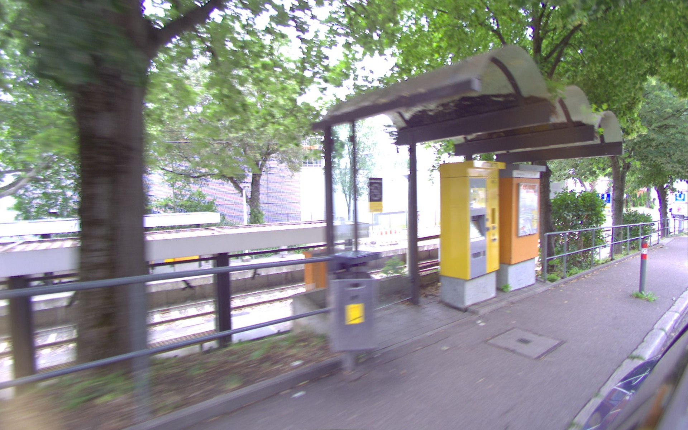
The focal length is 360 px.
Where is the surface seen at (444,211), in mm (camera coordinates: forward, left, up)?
(5066, -1494, -13)

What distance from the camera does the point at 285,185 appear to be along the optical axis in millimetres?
37096

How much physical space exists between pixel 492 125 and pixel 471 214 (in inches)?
49.3

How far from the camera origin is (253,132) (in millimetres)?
8231

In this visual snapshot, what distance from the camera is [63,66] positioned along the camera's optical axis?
2.06m

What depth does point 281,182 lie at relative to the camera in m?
37.0

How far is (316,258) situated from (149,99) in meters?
6.93

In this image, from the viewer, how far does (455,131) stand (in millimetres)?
4344

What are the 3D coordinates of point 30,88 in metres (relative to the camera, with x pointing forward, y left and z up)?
(1.92, 1.66, 0.63)

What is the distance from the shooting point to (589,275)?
7.48 m

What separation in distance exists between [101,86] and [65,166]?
2750cm

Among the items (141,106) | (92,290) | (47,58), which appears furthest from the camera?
(92,290)

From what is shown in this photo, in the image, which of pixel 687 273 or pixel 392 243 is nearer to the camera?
pixel 687 273

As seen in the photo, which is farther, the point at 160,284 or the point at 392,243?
the point at 392,243

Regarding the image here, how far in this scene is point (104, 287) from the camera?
1463 centimetres

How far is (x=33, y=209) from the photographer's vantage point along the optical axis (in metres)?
25.9

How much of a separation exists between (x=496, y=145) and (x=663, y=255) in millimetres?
9703

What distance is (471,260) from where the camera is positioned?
4818 millimetres

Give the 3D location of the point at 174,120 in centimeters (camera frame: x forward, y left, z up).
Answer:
(689, 320, 169)

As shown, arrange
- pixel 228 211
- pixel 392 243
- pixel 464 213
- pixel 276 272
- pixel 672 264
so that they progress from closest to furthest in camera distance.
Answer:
pixel 464 213, pixel 672 264, pixel 276 272, pixel 392 243, pixel 228 211

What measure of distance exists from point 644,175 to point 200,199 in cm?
3110

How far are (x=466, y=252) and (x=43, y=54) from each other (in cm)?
464
